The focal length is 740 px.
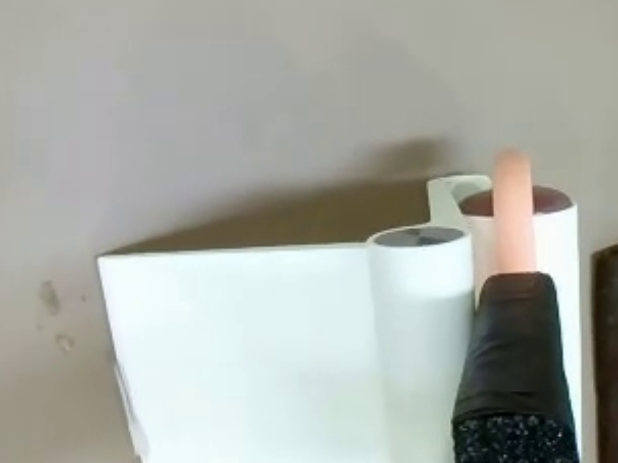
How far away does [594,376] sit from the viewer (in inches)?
13.47

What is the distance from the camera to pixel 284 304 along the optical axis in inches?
7.94

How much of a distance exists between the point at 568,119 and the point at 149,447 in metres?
0.221

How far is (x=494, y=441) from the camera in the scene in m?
0.115

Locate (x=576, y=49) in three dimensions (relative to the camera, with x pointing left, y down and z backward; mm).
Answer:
(-117, -83, -310)

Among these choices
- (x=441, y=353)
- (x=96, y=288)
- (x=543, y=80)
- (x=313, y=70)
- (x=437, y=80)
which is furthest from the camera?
(x=543, y=80)

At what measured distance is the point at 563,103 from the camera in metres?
0.309

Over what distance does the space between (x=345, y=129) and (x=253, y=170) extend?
3.7 cm

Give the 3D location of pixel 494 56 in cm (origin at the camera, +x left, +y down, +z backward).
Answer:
(-7.3, -7.2, -28.7)

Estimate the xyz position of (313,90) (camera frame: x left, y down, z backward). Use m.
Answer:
(-0.001, -0.048, -0.250)

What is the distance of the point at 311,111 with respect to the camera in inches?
9.86

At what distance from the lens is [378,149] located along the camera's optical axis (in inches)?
10.45

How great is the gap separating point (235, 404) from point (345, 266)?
0.056 metres

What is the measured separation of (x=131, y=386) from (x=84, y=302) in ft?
0.098

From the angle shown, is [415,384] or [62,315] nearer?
[415,384]

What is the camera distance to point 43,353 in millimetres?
215

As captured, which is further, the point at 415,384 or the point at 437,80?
the point at 437,80

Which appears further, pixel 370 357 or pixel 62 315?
pixel 62 315

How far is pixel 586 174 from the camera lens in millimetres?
321

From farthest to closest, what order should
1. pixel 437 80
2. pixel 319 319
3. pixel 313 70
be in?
pixel 437 80
pixel 313 70
pixel 319 319

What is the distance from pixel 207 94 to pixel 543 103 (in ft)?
0.495

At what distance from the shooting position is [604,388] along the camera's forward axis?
0.342 meters

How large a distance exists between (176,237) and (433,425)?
0.333 ft
